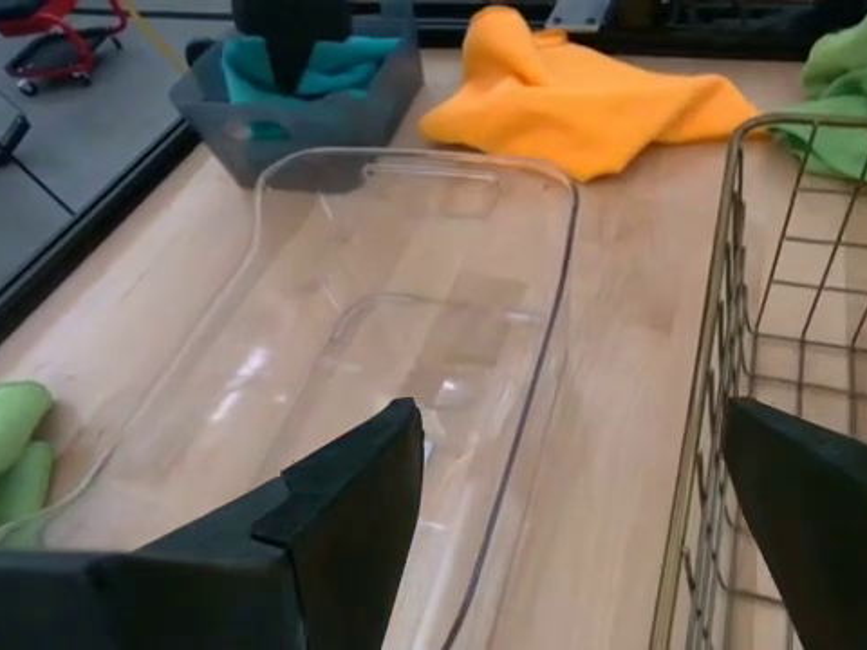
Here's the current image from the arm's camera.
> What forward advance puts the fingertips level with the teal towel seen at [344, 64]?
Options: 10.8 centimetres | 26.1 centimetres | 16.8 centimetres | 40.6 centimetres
40.6 centimetres
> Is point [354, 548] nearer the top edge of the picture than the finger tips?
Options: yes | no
no
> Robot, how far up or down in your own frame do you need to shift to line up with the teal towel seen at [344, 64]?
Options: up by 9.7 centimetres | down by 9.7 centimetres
up by 9.7 centimetres
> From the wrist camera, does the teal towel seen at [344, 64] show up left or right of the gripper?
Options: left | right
left
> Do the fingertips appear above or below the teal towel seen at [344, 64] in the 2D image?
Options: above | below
below
